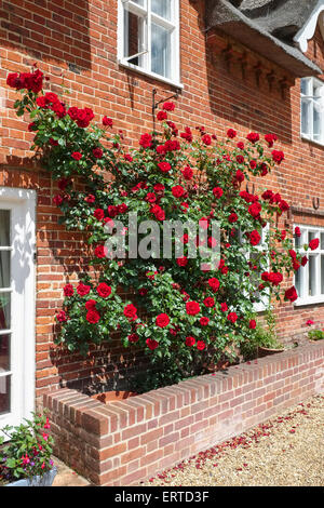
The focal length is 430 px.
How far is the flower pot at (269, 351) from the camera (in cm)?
627.3
